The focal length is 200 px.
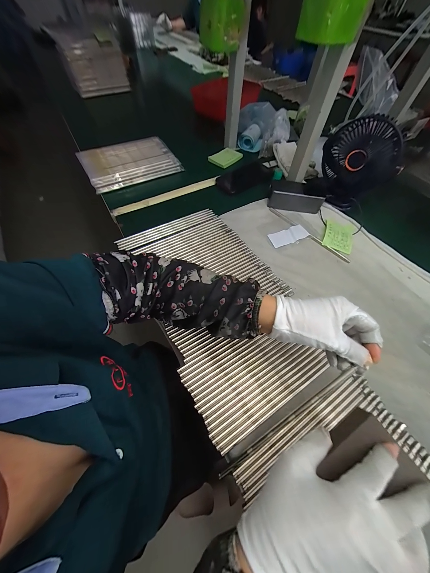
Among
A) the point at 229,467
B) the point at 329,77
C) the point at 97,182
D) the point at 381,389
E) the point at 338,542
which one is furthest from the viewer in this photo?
the point at 97,182

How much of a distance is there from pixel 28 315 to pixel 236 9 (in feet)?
2.359

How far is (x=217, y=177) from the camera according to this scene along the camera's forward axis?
60.3 centimetres

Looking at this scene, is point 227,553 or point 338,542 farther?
point 227,553

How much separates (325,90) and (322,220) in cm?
24.8

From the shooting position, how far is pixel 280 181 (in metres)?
0.542

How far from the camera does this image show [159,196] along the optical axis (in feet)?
1.839

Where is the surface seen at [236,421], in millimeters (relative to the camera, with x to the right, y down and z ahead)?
(29, 187, 283)

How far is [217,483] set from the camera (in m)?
0.431

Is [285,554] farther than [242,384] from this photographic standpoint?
No

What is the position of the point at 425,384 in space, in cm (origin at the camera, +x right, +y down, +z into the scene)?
(33.1, 15.5, 32.3)

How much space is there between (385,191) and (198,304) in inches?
31.87

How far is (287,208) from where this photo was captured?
0.540 metres

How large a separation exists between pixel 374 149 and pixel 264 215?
261 millimetres

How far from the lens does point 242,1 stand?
44.6 centimetres

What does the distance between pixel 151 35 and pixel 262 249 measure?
2.682 meters

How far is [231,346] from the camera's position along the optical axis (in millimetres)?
336

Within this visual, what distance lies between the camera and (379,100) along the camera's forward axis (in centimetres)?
63.8

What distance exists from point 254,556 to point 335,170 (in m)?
0.674

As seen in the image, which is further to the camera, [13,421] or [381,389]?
[381,389]

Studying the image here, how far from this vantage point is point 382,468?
0.172m

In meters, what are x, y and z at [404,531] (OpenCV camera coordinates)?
(0.145, 0.186, 0.156)

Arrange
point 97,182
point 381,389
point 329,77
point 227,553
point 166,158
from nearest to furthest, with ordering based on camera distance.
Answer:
point 227,553
point 381,389
point 329,77
point 97,182
point 166,158
